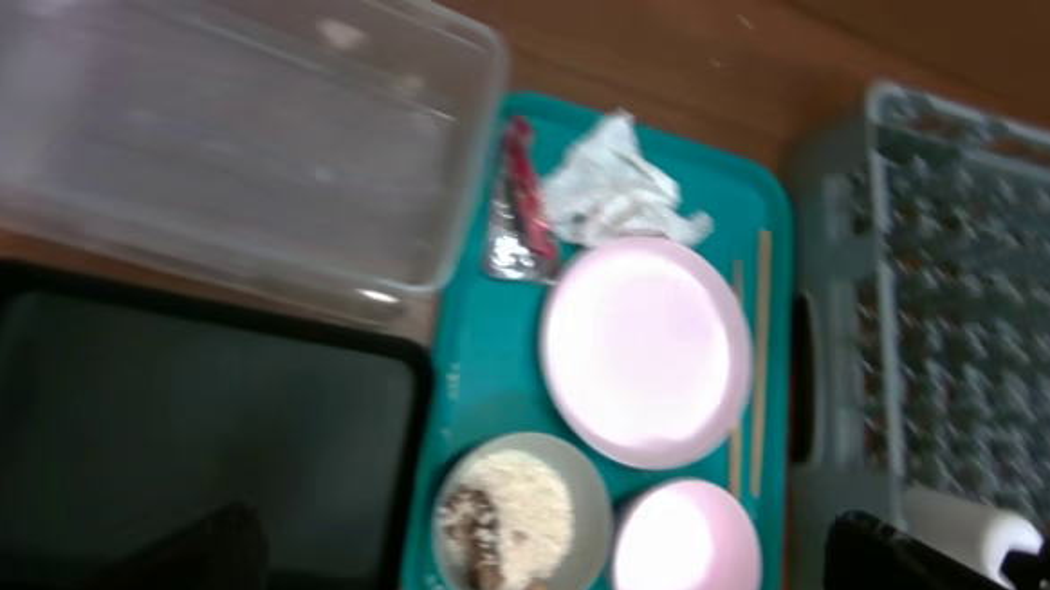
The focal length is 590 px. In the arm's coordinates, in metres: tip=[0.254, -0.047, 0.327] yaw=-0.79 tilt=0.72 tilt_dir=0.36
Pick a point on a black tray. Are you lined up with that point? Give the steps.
Black tray: pixel (168, 405)
Spot straight below the gripper: (379, 460)
Gap right in the image ≈ -0.131 m
Gap up in the image ≈ 0.034 m
Image right, in the arm's axes = (cos(yaw), sin(yaw)) = (cos(-0.79), sin(-0.79)) = (0.704, -0.710)
Image up, in the arm's axes = (-sin(yaw), cos(yaw)) = (0.710, 0.704)
Move = gap right × image right + gap up × image up = -0.131 × (0.704, -0.710) + 0.034 × (0.710, 0.704) = (-0.068, 0.117) m
New position = tip + move = (0.254, -0.047) + (-0.068, 0.117) = (0.186, 0.070) m
Distance to move = √((-0.068)² + 0.117²) = 0.135 m
Lined up (within 0.02 m)? 0.135 ≥ 0.02, so no
